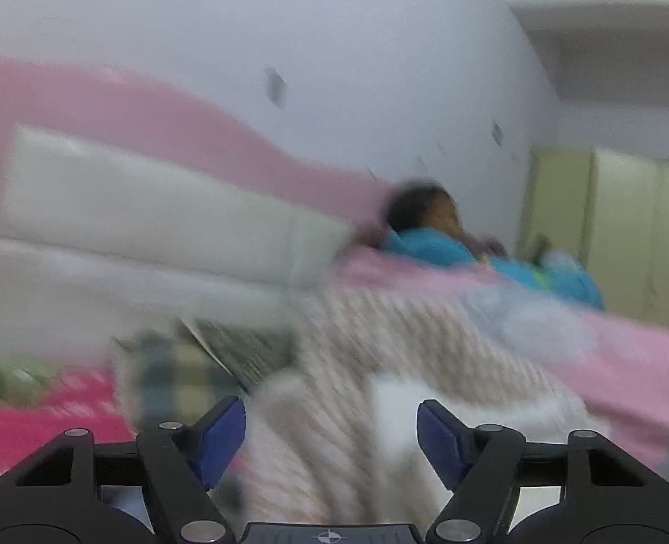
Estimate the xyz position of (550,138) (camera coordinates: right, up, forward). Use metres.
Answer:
(1.311, 0.840, 2.326)

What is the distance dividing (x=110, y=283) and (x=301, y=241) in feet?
1.473

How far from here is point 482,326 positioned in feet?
1.463

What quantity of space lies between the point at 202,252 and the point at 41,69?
46.1cm

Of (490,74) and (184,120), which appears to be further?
(490,74)

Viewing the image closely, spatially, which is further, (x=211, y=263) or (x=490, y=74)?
(x=490, y=74)

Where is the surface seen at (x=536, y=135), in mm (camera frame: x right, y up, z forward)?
(1136, 789, 2179)

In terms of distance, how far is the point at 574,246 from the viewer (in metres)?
1.853

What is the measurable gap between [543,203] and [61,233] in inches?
82.04

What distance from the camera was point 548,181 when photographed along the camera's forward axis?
6.587 feet

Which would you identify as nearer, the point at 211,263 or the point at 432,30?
the point at 211,263

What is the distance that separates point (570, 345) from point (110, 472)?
428mm

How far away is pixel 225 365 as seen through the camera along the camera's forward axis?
64.5cm

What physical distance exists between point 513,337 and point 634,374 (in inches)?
5.36

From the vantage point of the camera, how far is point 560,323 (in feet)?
1.390

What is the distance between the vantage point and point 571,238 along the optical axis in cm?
187.1

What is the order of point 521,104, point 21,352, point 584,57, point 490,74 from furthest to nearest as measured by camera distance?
point 584,57
point 521,104
point 490,74
point 21,352

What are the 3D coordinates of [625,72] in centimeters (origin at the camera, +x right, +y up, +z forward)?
(185.4, 132.4, 209.3)

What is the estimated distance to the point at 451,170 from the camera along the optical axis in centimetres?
158.8

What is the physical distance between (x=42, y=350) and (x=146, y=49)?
60.7cm

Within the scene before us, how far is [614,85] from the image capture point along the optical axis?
7.054 feet

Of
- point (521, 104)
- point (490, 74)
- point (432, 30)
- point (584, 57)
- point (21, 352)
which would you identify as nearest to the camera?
point (21, 352)

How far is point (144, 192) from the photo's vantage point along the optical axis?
0.696 metres
